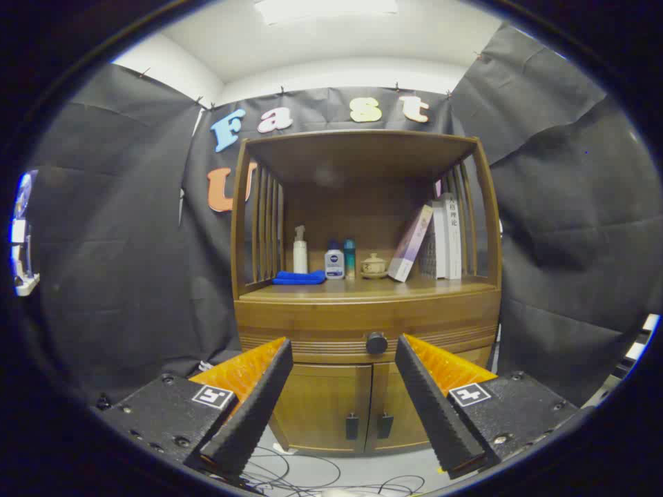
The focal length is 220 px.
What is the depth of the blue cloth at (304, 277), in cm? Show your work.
Real size ≈ 14.0 cm
Edge pixels: (275, 278), (324, 277)
Size in pixels = √((324 - 275)² + (278 - 277)²) = 49 px
Distance from the camera = focal length · real size / size in pixels = 220 · 14.0 / 49 = 62.9 cm
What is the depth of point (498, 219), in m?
0.39
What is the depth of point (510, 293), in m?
0.80
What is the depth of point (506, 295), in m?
0.82
